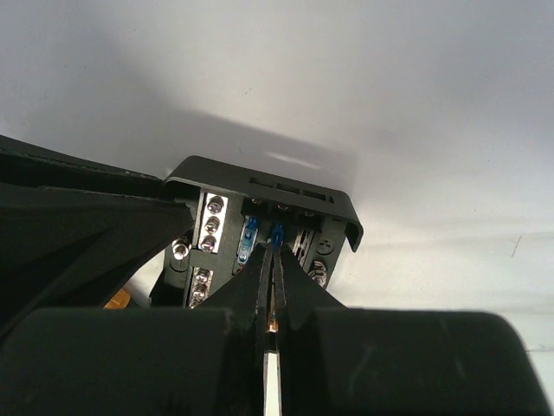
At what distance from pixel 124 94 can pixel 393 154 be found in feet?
0.42

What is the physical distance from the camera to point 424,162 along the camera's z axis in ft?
0.53

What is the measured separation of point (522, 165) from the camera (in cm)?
16.1

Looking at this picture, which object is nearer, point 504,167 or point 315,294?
point 315,294

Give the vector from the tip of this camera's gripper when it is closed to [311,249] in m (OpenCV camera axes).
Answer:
(0.020, 0.000, 0.010)

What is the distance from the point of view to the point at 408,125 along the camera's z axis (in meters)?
0.15

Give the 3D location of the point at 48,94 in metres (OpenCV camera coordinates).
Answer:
(-0.106, -0.053, 0.155)

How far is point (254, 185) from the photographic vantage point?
149mm

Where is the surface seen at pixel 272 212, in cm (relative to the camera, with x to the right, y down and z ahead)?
(-0.3, 0.1, 15.1)

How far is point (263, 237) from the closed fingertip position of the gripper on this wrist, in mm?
10

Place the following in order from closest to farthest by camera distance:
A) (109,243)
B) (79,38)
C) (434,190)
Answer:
(109,243) < (79,38) < (434,190)

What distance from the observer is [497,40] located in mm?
138

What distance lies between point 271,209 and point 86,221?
0.07 metres

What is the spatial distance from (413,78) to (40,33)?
6.34 inches

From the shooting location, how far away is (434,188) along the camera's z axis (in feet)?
0.55

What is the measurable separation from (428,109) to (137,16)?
131 millimetres

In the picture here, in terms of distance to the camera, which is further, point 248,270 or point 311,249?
point 311,249

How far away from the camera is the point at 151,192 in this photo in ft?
0.52

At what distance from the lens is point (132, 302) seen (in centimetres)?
19.7

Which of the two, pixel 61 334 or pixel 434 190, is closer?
pixel 61 334

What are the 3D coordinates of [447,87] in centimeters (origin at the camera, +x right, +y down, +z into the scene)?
(7.3, -5.4, 14.7)

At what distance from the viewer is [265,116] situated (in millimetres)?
156

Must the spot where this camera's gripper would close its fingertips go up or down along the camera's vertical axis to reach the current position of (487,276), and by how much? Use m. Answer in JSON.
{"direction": "down", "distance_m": 0.020}

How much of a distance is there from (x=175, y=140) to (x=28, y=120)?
2.77 inches

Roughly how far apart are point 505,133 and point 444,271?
7.9 centimetres

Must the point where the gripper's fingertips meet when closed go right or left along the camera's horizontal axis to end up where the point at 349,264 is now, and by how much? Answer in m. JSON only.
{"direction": "right", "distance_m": 0.045}

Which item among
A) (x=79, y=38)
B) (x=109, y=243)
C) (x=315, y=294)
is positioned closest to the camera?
(x=315, y=294)
